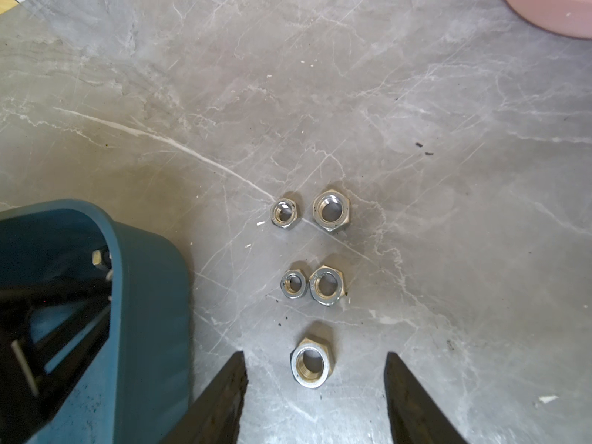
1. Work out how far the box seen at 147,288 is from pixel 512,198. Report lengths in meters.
0.217 meters
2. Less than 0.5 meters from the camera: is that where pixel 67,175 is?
yes
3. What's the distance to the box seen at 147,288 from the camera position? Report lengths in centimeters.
14.3 centimeters
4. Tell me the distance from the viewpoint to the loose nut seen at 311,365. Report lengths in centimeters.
15.3 centimeters
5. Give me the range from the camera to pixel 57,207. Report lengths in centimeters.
15.0 centimeters
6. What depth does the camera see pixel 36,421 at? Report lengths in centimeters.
12.9 centimeters
